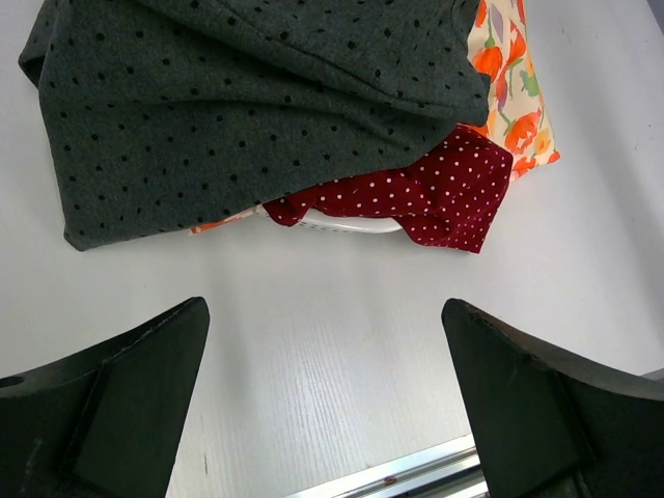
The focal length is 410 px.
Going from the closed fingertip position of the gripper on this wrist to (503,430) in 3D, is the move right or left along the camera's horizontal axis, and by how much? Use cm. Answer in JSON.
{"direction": "right", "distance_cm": 4.4}

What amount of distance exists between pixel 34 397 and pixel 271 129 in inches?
8.99

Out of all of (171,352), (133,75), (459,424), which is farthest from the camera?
(459,424)

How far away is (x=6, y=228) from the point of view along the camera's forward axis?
33.3cm

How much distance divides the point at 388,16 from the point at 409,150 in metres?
0.091

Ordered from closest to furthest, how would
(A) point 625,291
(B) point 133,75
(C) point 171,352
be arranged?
(C) point 171,352 → (B) point 133,75 → (A) point 625,291

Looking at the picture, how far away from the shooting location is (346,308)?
395mm

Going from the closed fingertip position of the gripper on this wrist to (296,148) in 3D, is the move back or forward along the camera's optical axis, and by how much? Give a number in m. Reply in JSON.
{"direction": "forward", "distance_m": 0.117}

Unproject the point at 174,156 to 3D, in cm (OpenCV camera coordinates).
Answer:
(-10.9, -6.6, 27.6)

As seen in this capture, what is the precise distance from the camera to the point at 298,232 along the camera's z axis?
1.324ft

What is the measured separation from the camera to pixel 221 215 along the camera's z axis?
26.9 cm

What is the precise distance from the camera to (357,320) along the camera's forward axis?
0.395 meters

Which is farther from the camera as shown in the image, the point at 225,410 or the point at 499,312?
the point at 499,312

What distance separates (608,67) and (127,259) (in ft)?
2.374

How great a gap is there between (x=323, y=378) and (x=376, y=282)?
4.24 inches

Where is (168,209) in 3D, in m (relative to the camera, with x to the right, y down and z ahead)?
(-0.115, -0.031, 0.282)

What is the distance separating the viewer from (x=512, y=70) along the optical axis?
37.2 cm

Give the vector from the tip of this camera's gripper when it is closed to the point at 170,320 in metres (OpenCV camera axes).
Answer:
(-0.044, 0.000, -0.036)

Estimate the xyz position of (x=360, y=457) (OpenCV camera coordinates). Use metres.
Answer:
(0.024, 0.183, 0.361)

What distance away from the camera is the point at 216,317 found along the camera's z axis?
1.180 feet

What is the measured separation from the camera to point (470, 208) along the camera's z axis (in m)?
0.355

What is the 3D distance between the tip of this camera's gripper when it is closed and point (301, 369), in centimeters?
23.6

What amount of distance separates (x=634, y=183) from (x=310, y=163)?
1.732ft

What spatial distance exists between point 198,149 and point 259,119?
0.151 ft

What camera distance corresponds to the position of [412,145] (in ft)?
0.949

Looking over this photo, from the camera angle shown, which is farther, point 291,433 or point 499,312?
point 499,312

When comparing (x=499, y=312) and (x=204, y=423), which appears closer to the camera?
(x=204, y=423)
